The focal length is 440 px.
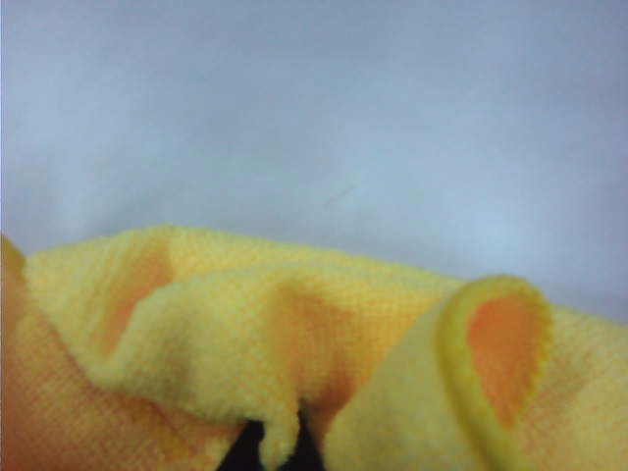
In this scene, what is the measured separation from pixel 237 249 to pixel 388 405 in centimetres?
4.9

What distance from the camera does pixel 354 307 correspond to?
0.098 m

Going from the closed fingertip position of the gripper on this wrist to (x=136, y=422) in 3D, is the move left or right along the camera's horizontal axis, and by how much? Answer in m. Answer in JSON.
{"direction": "left", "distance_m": 0.032}

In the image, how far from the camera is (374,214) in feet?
0.377

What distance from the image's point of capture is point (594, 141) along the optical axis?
0.117 meters

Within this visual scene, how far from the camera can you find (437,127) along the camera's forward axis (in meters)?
0.119

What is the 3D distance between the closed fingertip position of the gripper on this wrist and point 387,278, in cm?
3.7

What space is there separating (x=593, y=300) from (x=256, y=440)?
0.277 feet

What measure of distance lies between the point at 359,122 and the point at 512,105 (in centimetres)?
4.1

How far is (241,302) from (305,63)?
71 mm

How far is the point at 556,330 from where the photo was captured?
0.332 feet

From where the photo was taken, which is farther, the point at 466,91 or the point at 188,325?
the point at 466,91

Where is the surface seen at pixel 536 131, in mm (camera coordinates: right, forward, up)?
(57, 118, 27)

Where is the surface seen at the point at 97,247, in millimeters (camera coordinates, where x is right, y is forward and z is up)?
(-52, 106, -3)

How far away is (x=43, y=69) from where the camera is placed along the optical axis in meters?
0.128

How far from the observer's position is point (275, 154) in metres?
0.119

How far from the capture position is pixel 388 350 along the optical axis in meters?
0.096

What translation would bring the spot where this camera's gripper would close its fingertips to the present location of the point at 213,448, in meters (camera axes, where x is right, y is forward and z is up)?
(-0.014, 0.003, -0.010)

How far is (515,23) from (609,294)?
0.077 meters

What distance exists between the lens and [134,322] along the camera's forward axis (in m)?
0.096

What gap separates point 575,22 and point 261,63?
0.088m

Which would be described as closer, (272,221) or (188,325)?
(188,325)

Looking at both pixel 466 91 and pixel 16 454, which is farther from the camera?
pixel 466 91

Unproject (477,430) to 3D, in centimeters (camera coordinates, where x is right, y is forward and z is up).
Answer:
(2.7, 7.7, -3.4)
